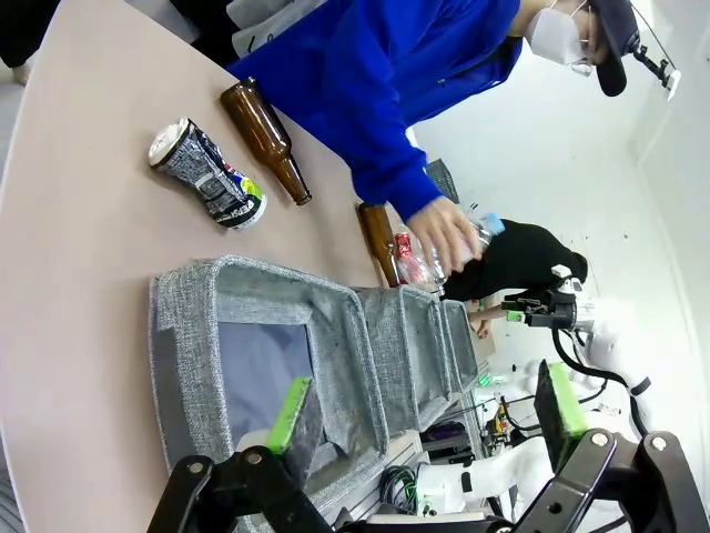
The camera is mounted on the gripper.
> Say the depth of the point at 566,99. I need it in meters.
2.34
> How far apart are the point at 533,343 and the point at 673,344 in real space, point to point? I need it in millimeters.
1246
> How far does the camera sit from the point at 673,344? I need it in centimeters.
247
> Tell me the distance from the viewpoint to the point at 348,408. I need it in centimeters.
51
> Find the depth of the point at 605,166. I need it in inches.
117
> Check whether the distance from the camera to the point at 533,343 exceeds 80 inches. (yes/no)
yes
